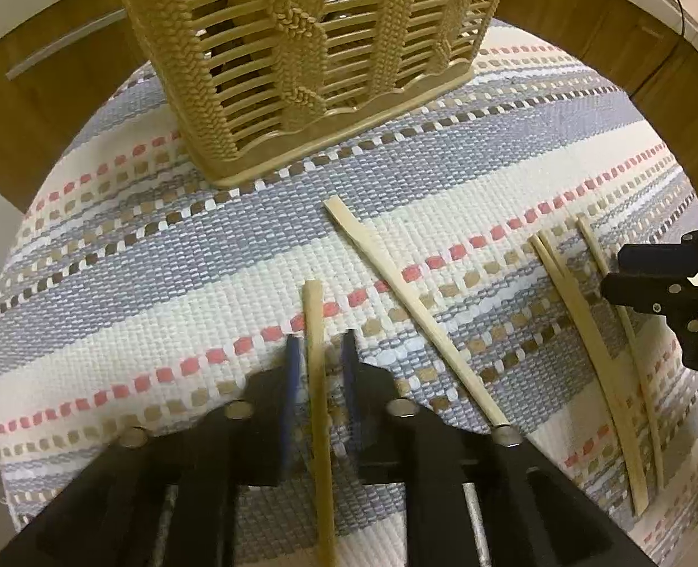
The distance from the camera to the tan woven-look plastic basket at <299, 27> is 9.3 centimetres.
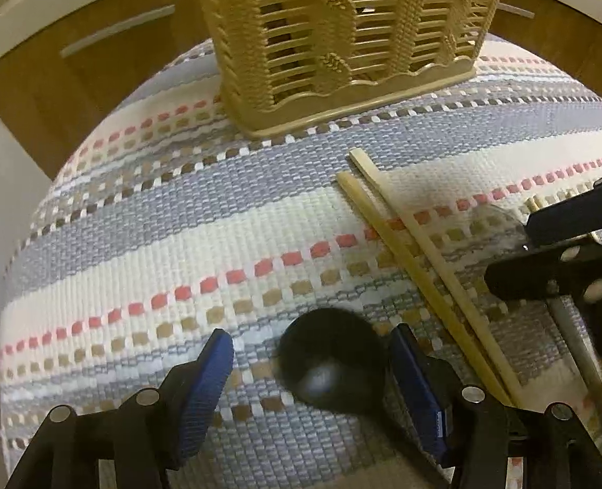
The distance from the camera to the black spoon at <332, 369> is 10.6 centimetres.
